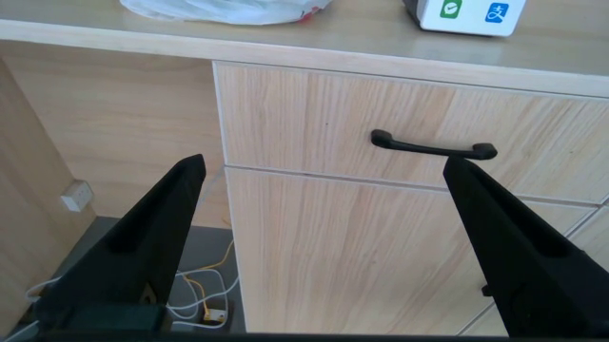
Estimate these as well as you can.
How much farther away does the spot at [147, 130] sit than the drawer at [324, 123] (cm)? Roughly is fine. Answer: 68
Which is farther away in this picture, the spot at [556, 153] or the spot at [205, 293]? Answer: spot at [205, 293]
closest to cam between the spot at [107, 254] and the spot at [70, 66]? Answer: spot at [107, 254]
